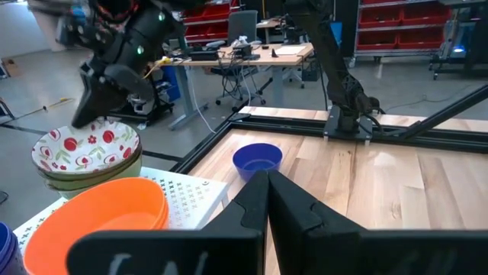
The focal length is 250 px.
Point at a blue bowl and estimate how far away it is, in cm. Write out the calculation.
Pixel: (258, 156)
Endpoints: (236, 167), (280, 150)
Span in the image = √((280 - 236)² + (167 - 150)²) = 47 px
True span ≈ 11.7 cm
Depth = focal length × true span / span in the image = 250 × 11.7 / 47 = 62.2 cm
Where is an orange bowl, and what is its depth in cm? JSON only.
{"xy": [124, 205], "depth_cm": 28.4}
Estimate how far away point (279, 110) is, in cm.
92.5
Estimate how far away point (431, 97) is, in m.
3.006
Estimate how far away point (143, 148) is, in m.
2.718
